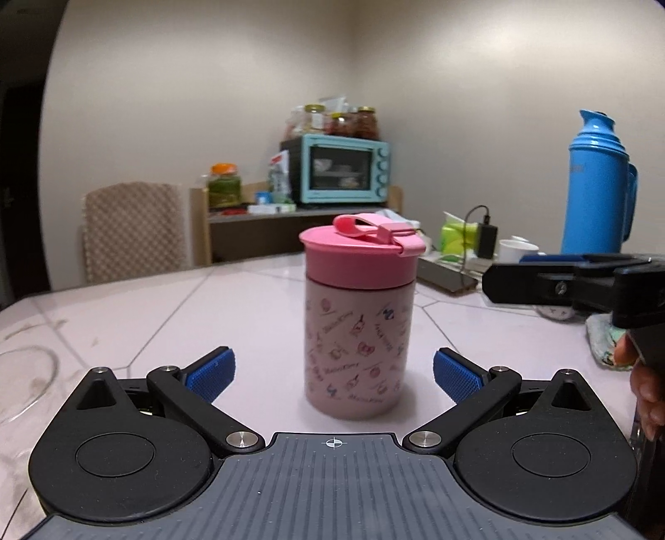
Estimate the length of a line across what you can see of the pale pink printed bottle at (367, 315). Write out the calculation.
Actual span: about 7.4 cm
Opposite edges: (305, 318), (411, 314)
Apparent span = sqrt((411 - 305)^2 + (318 - 314)^2) = 106 px
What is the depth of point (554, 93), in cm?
68.0
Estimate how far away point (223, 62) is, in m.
1.09
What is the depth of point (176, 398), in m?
0.08
